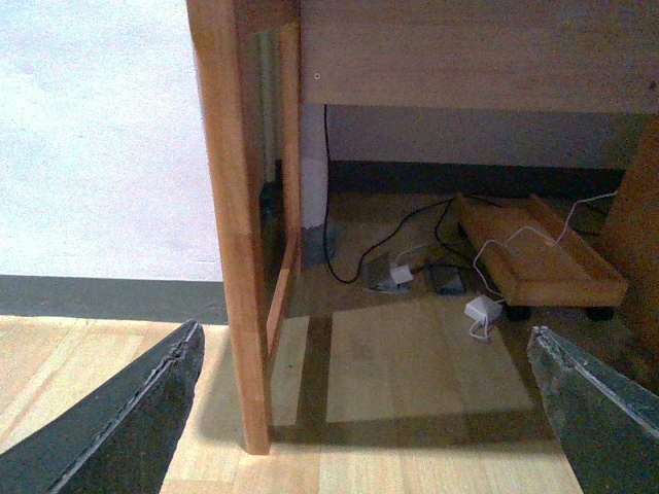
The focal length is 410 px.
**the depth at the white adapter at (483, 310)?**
around 0.882 metres

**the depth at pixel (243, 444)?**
around 0.626 metres

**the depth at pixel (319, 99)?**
around 0.755 metres

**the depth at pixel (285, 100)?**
around 0.776 metres

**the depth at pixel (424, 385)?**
around 0.728 metres

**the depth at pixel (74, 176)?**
around 0.680 metres

